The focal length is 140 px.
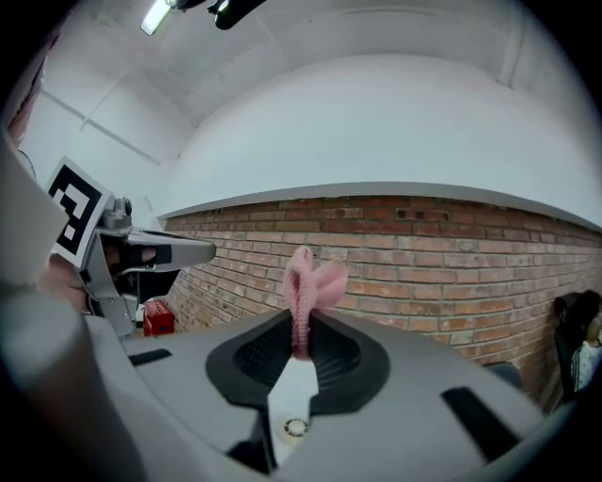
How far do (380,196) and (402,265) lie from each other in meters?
0.29

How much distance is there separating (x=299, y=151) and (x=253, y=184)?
0.856ft

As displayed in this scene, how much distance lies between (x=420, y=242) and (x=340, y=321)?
548mm

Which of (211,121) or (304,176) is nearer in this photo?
(304,176)

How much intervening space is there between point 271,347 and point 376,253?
1.683ft

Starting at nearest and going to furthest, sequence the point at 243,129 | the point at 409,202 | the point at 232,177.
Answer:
the point at 409,202, the point at 232,177, the point at 243,129

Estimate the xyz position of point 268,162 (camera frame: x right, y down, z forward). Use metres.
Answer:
(-0.163, -0.369, 0.630)

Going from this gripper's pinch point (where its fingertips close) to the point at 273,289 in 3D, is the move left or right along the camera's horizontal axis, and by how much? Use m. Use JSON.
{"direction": "left", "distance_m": 0.123}

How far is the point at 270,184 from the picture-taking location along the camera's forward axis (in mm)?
583

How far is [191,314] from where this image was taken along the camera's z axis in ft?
2.59

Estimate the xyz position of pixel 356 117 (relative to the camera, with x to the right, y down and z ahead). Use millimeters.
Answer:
(253, -560, 512)

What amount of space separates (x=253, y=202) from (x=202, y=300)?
0.71 m

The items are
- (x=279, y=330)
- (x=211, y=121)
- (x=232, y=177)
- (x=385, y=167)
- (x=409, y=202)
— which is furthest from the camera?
(x=211, y=121)

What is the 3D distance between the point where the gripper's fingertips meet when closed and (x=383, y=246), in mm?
492

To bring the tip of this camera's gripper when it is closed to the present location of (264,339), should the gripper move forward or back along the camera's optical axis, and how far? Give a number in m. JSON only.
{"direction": "back", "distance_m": 0.040}

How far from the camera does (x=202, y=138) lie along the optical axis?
126.9cm

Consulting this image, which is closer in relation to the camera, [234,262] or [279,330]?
[279,330]

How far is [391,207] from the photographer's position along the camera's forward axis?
50.6 centimetres

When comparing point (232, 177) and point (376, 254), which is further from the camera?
point (232, 177)

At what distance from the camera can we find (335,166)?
0.48m

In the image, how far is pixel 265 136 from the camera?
71.3 centimetres

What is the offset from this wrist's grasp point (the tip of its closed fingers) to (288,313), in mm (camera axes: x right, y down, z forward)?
(-3, 2, -8)

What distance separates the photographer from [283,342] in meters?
0.09

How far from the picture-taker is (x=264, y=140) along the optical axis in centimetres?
70.4

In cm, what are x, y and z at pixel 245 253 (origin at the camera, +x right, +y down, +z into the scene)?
(-30.4, 8.1, 72.3)

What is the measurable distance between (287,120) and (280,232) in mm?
670

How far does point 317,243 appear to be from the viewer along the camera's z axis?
1.931 feet
